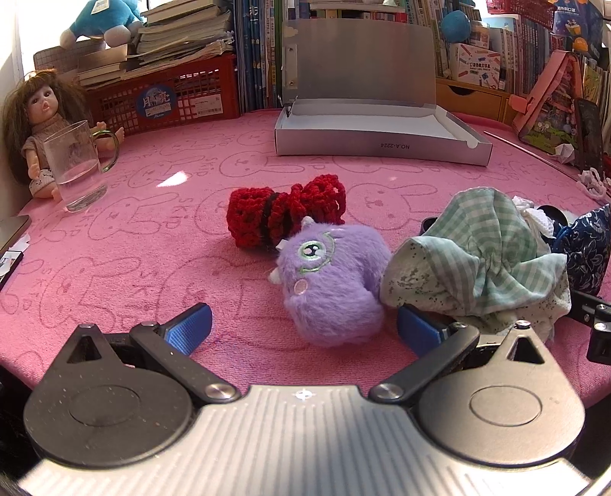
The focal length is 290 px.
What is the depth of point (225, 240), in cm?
22.0
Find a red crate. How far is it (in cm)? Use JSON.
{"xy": [198, 90], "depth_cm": 50.4}
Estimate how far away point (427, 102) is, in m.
0.49
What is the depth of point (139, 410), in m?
0.05
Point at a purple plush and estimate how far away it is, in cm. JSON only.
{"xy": [329, 269], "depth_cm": 14.6}
